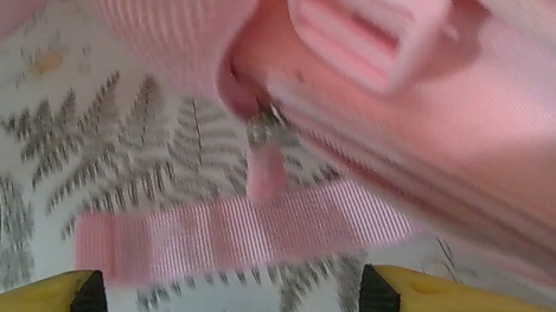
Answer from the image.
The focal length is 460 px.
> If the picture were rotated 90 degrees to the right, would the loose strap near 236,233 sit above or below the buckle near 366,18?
above
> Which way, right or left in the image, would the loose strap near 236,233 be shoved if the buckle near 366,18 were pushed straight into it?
left
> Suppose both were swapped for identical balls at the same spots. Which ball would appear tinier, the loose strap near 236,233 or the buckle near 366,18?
the loose strap
